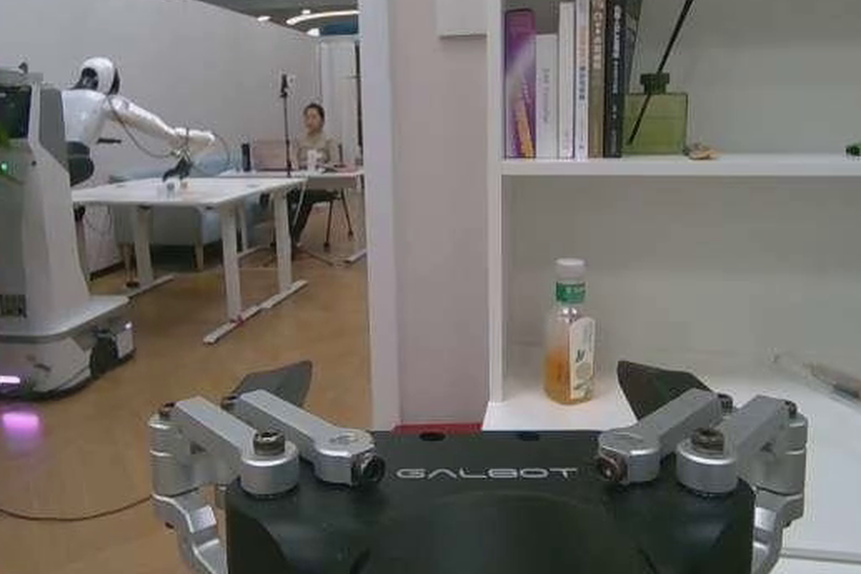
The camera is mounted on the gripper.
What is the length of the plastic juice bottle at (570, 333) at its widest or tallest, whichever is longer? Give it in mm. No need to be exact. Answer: 205 millimetres
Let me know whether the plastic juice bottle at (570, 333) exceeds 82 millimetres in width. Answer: nope
